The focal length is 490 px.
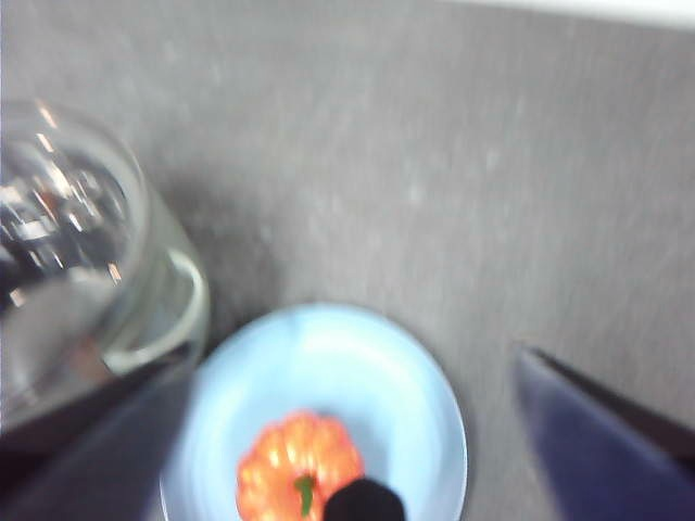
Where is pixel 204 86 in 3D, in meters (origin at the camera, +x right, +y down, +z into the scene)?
(-0.175, -0.200, 0.568)

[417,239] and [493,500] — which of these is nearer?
[493,500]

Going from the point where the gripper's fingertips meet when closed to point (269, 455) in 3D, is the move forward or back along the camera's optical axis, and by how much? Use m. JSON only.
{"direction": "forward", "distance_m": 0.154}

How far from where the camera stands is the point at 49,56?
613 mm

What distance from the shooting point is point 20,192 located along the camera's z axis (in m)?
0.37

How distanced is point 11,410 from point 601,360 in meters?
0.37

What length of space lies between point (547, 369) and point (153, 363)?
8.8 cm

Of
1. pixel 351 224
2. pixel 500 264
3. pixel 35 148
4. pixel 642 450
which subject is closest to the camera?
pixel 642 450

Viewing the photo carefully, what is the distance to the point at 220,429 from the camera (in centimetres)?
35.0

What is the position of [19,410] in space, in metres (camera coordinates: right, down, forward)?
(-0.161, 0.073, 0.234)

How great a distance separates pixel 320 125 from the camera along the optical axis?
523 millimetres

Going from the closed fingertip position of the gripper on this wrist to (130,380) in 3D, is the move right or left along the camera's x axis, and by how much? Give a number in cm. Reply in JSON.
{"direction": "left", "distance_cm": 4.6}

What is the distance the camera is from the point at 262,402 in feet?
1.18

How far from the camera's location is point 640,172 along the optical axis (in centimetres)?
46.3

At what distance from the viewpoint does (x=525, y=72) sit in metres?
0.55

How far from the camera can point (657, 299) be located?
39.1 centimetres

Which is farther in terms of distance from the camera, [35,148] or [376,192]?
[376,192]

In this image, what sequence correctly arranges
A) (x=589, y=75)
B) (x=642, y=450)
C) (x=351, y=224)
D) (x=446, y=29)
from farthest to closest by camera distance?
(x=446, y=29), (x=589, y=75), (x=351, y=224), (x=642, y=450)

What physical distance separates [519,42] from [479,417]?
44.8 cm

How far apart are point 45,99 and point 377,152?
15.54 inches

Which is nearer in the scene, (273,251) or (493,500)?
(493,500)

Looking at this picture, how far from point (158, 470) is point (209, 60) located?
58.1cm

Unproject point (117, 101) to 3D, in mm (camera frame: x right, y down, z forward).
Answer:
(-271, -179, 559)

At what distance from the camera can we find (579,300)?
39.4cm

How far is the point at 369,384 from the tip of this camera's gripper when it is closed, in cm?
23.9

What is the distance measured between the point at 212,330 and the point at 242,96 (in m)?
0.29

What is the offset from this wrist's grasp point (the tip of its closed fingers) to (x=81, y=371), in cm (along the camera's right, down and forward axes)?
(-14.0, 3.2, 11.8)
